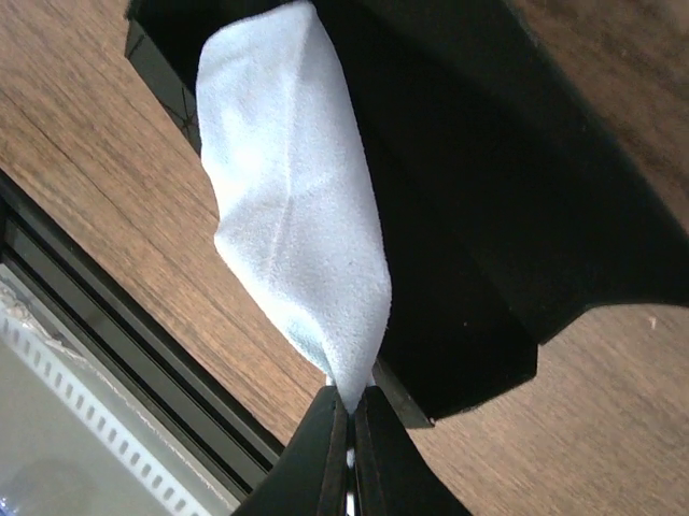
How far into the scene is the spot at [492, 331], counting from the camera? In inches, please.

Around 5.6 in.

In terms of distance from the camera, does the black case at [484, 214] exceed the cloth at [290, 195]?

Yes.

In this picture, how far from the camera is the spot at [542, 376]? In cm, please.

Around 14.6 cm.

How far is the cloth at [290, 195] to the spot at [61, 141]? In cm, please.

Around 17.4 cm.

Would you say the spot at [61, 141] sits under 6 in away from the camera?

No.

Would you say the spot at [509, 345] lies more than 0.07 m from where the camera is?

Yes.

